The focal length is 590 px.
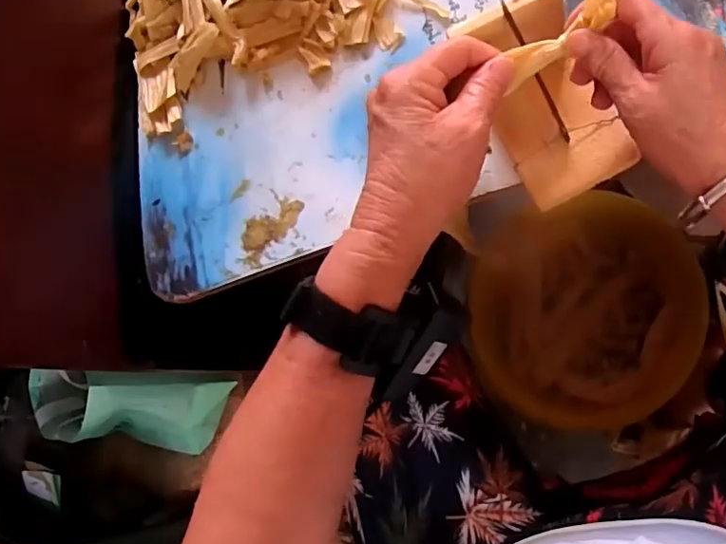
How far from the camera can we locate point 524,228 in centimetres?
65.5

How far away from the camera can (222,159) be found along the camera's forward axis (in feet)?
1.466

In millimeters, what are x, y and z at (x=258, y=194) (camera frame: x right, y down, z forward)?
(-79, -57, 429)

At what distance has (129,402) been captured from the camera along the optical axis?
0.638m

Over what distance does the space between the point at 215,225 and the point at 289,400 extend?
0.198 meters

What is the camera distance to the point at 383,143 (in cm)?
29.2

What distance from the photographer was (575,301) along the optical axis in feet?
2.187

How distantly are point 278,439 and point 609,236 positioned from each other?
55.9 cm

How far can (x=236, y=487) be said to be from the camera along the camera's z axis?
0.282 m

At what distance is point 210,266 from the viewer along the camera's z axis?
434 mm

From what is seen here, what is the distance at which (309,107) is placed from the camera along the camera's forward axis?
0.433m

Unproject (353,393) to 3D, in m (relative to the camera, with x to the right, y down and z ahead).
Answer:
(-0.006, 0.061, 0.295)

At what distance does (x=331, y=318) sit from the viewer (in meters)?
0.287

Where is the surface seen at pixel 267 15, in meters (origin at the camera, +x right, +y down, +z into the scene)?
(-0.087, -0.203, 0.439)
